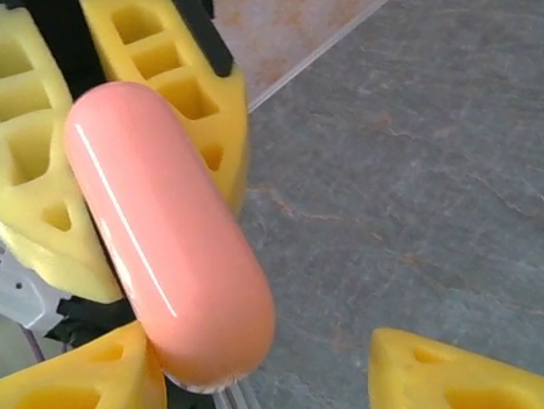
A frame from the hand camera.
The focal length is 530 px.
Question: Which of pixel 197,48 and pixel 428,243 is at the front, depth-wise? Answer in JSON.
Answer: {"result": "pixel 197,48"}

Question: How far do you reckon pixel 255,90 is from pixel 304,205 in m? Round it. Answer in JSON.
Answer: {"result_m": 0.29}

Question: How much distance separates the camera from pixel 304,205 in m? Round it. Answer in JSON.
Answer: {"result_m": 0.59}

